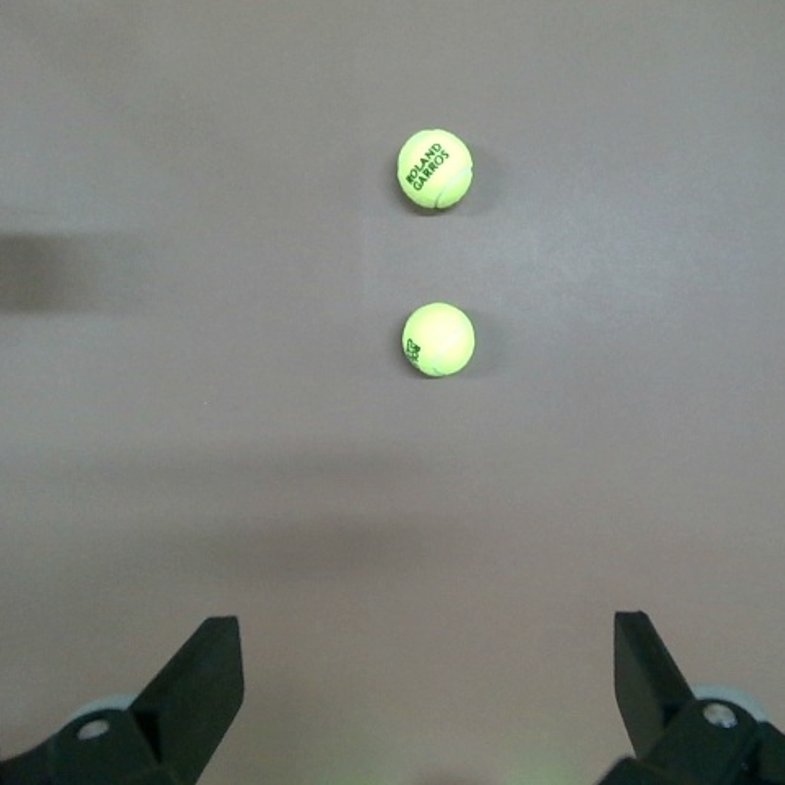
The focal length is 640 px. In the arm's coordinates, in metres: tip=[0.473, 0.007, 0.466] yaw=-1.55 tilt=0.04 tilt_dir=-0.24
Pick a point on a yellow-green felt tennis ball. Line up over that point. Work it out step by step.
Yellow-green felt tennis ball: pixel (439, 331)
Where the gripper would land: (450, 417)
Error right in the picture ≈ -0.008 m
Error up in the picture ≈ 0.085 m
Picture right, in the arm's axes = (cos(yaw), sin(yaw)) = (cos(-1.55), sin(-1.55)) = (0.021, -1.000)
Picture up, in the arm's axes = (-sin(yaw), cos(yaw)) = (1.000, 0.021)
Move = error right × picture right + error up × picture up = -0.008 × (0.021, -1.000) + 0.085 × (1.000, 0.021) = (0.085, 0.010) m
Goal = tip + move = (0.473, 0.007) + (0.085, 0.010) = (0.558, 0.017) m
Distance to move = √(0.085² + 0.010²) = 0.086 m
Lined up to begin with (within 0.02 m)? 0.086 ≥ 0.02, so no
